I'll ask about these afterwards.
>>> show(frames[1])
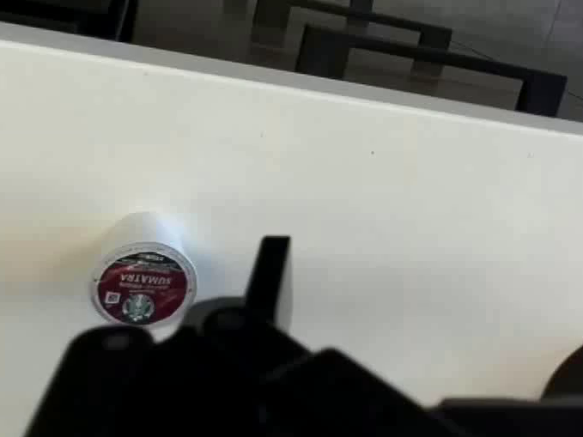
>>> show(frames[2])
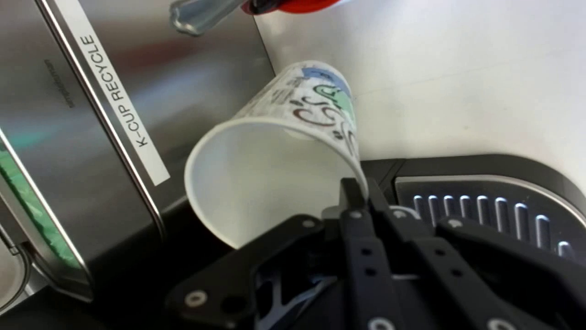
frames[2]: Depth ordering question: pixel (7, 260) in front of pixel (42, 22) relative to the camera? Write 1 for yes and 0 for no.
0
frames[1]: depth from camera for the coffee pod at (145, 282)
The coffee pod at (145, 282) sits about 0.317 m away.
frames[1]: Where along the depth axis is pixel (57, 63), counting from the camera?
Estimated at 0.307 m.
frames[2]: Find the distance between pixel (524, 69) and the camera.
Looks like 0.216 m.
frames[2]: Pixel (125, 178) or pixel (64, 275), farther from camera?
Pixel (64, 275).
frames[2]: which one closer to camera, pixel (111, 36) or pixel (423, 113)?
pixel (111, 36)
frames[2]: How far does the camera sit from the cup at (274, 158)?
Maybe 0.208 m.
